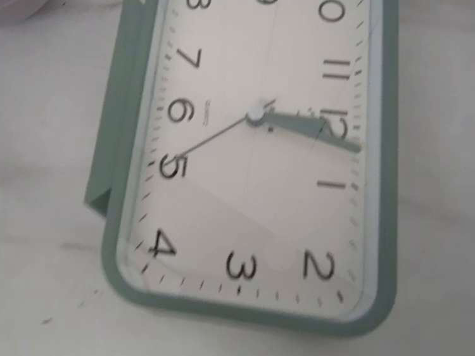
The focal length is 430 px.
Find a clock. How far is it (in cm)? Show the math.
Location: (241, 183)
Endpoints: (100, 124), (396, 136)
Size in pixels = sqrt((396 - 100)**2 + (136 - 124)**2) = 296 px
Physical size ~ 11.0 cm
Distance = focal length * physical size / size in pixels = 430 * 11.0 / 296 = 16.0 cm
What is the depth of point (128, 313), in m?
0.180
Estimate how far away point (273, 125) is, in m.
0.161
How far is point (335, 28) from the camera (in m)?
0.170
